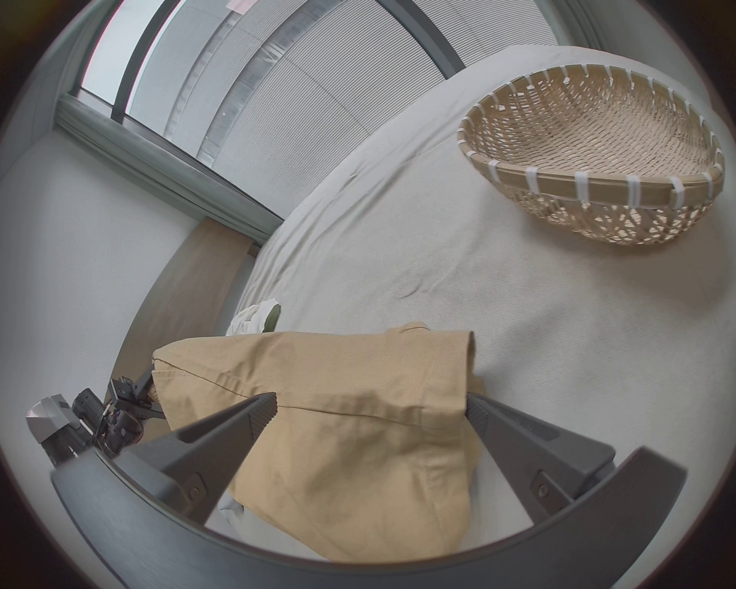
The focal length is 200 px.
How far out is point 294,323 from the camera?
1.319 ft

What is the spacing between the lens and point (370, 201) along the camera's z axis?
398 mm

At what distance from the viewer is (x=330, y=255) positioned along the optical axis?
1.367 feet

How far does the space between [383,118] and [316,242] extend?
2.933 ft

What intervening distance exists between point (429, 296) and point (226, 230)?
1483 mm

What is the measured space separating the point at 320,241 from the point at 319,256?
0.065m

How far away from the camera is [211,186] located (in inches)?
36.03

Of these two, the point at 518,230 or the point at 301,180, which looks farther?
the point at 301,180

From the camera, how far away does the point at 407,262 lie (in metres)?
0.243

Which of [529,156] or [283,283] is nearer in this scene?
[529,156]

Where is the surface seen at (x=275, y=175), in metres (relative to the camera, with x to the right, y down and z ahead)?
(-0.572, -0.745, 1.057)

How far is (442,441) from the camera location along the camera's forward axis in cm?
8.7

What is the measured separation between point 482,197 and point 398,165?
265mm

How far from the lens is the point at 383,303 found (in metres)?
0.243

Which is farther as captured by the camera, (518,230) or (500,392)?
(518,230)

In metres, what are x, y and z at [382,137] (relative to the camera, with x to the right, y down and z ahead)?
(0.057, -0.608, 0.643)

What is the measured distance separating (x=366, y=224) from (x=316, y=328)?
0.692ft

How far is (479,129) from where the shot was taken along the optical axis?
165mm

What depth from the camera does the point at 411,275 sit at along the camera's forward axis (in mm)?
229

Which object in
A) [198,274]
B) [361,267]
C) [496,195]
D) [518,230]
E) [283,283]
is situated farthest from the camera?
[198,274]

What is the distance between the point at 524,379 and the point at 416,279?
0.145 metres

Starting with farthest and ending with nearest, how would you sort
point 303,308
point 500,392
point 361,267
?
point 303,308 → point 361,267 → point 500,392

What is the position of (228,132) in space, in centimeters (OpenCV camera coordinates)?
(-81.7, -95.2, 80.2)
